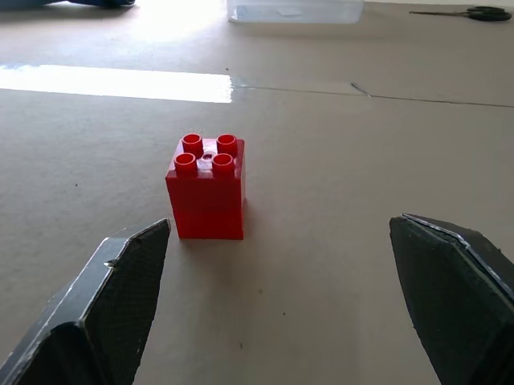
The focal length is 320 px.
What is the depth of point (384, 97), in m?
0.264
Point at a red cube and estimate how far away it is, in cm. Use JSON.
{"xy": [206, 188], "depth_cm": 13.6}
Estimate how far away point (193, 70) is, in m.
0.306
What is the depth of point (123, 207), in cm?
16.6
